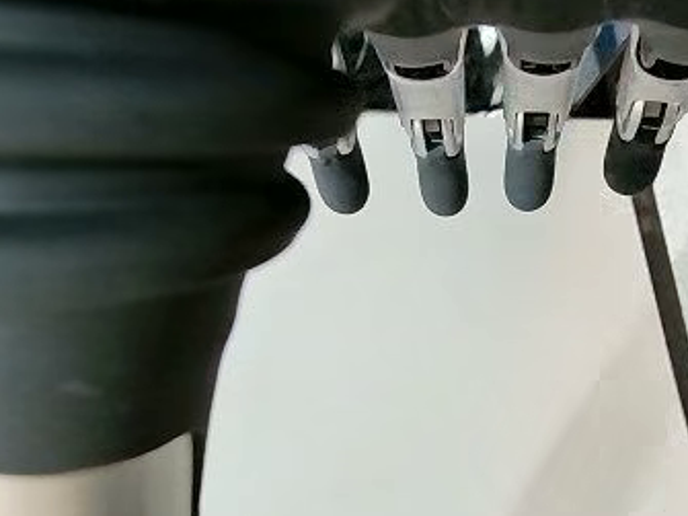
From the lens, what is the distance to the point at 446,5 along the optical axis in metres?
0.082

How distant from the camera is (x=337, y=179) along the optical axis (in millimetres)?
166

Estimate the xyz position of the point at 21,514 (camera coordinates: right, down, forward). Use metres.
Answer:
(-0.030, 0.024, 0.061)

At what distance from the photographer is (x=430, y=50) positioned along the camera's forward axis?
123mm

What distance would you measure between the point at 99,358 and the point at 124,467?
12 millimetres

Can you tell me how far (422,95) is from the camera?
5.78 inches

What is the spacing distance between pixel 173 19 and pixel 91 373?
1.12 inches

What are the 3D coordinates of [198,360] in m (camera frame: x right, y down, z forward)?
(-0.014, 0.010, 0.064)

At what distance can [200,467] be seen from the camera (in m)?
0.075

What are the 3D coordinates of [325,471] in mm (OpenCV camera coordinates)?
(-10, 107, 319)

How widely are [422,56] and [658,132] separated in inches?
2.52

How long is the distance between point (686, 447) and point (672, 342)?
0.105 meters

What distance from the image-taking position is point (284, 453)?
1.011 feet

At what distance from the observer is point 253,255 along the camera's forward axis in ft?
0.204

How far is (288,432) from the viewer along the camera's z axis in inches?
12.32

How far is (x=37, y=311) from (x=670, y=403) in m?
0.632

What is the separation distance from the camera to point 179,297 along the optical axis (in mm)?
59
